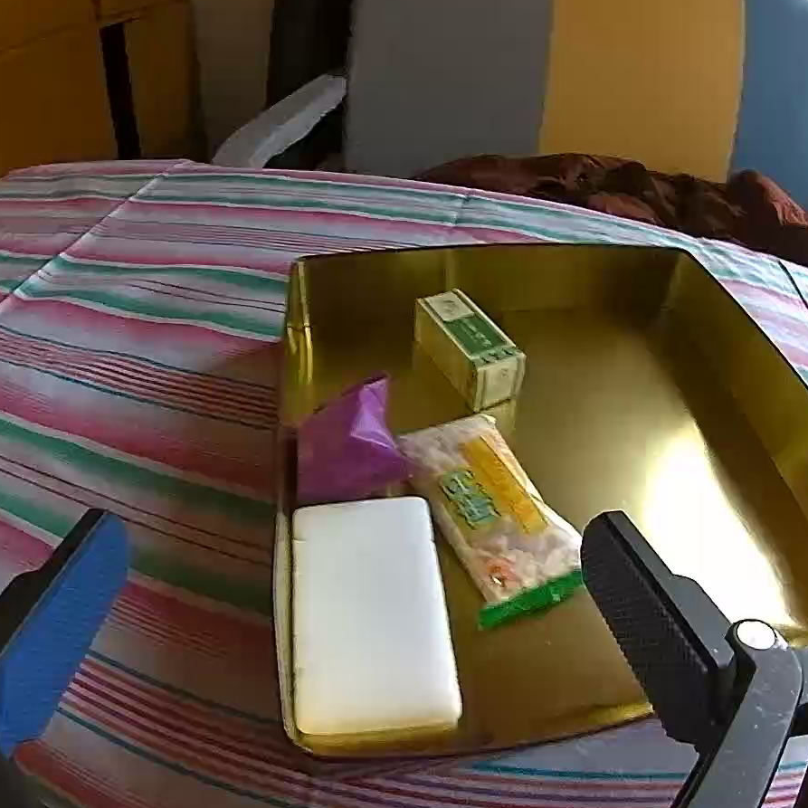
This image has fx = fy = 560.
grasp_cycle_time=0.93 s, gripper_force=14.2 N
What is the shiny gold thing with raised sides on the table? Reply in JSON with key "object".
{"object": "tray"}
I want to know how far the yellow-green snack packet at (493,516) is from the camera. Tell me briefly.
21.6 centimeters or so.
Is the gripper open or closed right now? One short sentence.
The gripper is open.
Before I do anything, I need to know how wide the small green-and-white box at (470,348) is. Tell me briefly.
Close to 4.0 centimeters.
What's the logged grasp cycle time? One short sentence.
The grasp cycle time is 0.93 s.
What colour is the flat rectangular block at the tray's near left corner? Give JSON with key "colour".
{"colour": "white"}
